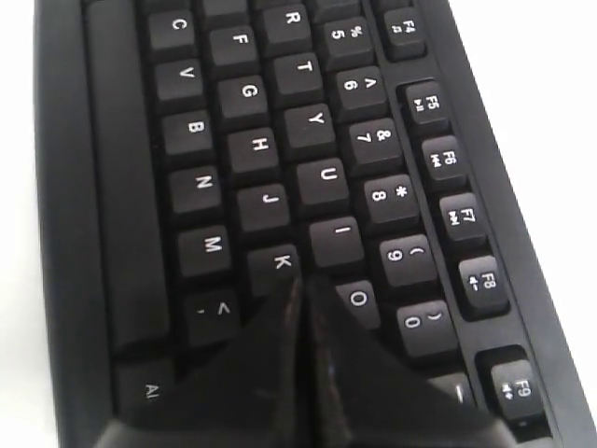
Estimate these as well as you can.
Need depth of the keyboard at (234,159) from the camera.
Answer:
14.1 centimetres from the camera.
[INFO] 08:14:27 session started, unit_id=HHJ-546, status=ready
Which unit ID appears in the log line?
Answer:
HHJ-546
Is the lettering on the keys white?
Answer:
Yes, the keys have white lettering.
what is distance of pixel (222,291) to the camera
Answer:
13.0 centimetres from the camera.
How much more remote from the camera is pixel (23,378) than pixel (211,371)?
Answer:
Something like 6.8 centimetres.
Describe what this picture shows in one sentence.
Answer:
A black keyboard with white lettering lies turned sideways on a white surface, with a dark, blurry gripper reaching in from the bottom edge.
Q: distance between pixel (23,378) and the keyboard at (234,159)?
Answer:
~9.1 centimetres
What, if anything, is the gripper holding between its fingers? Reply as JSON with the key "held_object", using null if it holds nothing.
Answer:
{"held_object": null}
